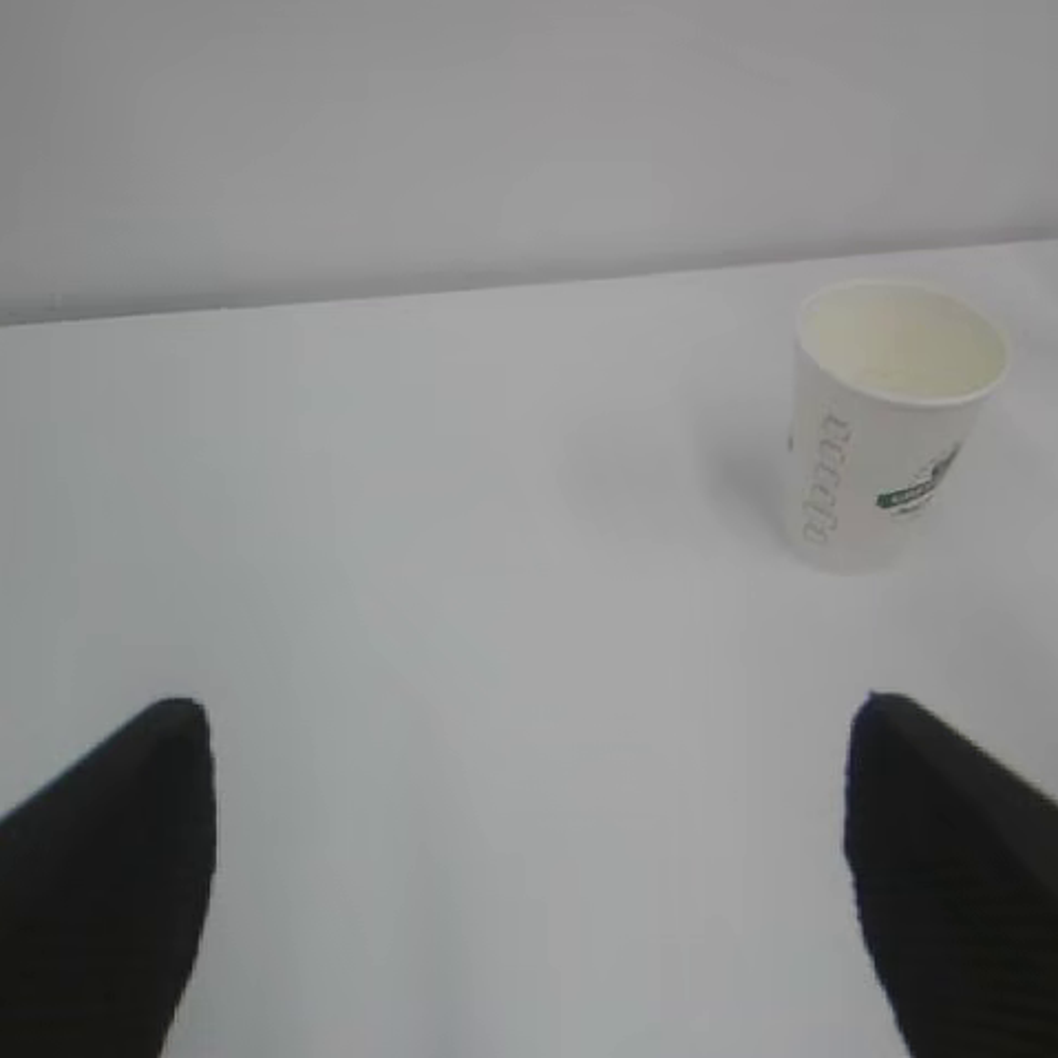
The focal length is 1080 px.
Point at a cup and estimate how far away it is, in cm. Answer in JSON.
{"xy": [889, 425], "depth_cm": 43.9}
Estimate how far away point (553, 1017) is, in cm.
37.1
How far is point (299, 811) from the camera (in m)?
0.427
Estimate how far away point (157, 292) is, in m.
0.688
